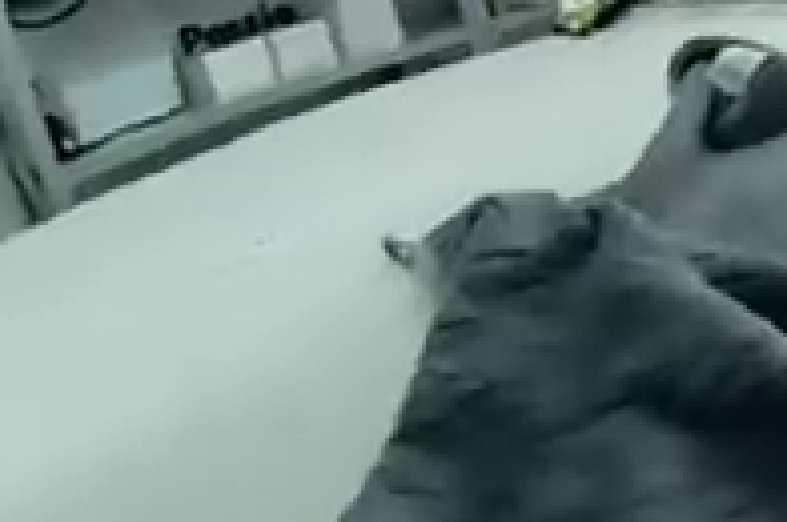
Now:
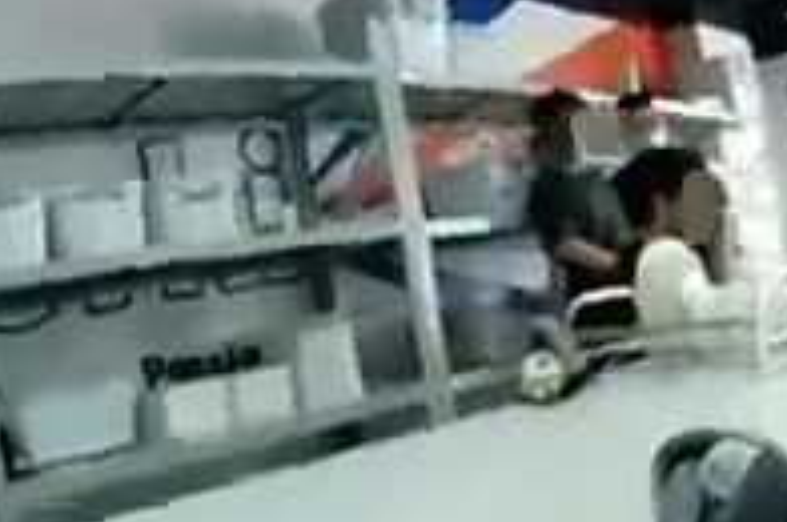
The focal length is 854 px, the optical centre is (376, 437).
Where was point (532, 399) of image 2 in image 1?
[567, 30]
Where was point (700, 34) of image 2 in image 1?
out of view
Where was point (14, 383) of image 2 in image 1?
[53, 72]
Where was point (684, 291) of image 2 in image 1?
out of view
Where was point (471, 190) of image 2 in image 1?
out of view
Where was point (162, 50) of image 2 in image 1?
out of view
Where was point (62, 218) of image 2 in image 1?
out of view
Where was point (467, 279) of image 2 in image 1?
out of view
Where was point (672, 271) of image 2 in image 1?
out of view
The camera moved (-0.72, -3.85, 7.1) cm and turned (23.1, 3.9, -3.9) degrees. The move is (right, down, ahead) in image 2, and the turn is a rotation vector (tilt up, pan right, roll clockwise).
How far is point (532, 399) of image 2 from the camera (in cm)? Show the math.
Match in image 1: (567, 30)
Lens distortion: too large to triangulate
Estimated depth ≈ 157.2 cm
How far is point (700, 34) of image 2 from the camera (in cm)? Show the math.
Match in image 1: out of view, so can't triangulate
Estimated depth ≈ 475.5 cm
